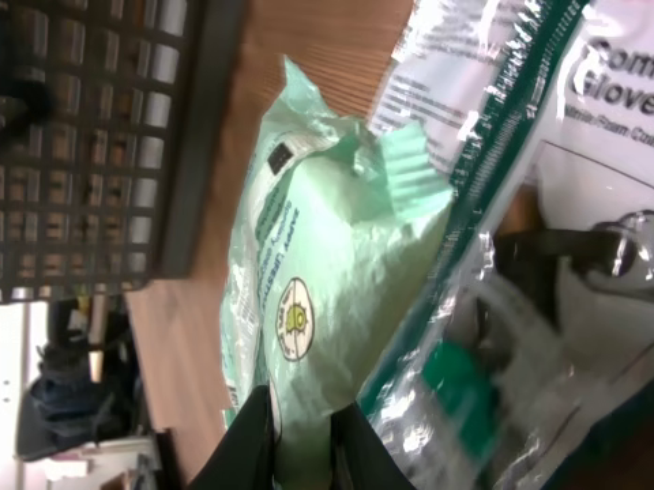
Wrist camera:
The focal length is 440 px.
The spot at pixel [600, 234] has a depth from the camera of 102 millimeters.
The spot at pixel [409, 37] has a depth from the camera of 164 millimeters.
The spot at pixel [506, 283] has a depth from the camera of 122 millimeters.
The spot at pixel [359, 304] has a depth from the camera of 71 millimeters.
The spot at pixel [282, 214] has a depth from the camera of 87 millimeters.
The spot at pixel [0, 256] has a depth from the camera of 333 millimeters.
